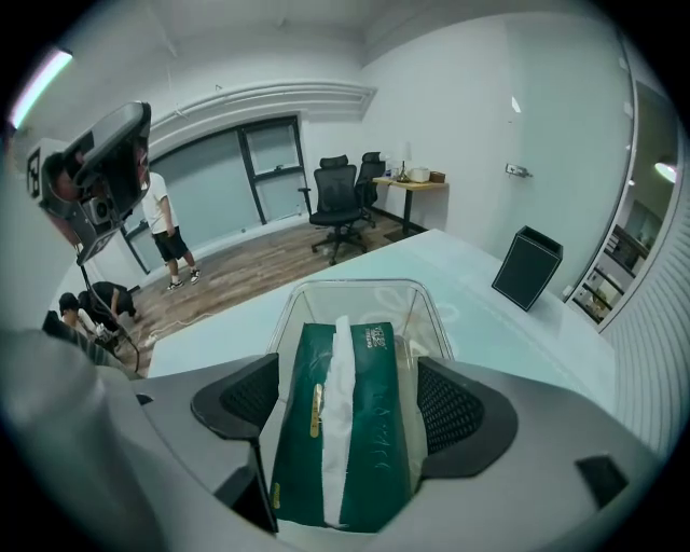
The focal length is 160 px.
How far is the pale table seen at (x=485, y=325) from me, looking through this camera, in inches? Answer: Approximately 9.5 in.
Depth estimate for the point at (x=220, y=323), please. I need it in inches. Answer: Approximately 12.0 in.
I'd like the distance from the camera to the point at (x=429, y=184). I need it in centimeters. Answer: Approximately 138.7 cm.
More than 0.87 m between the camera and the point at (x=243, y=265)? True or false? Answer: True.
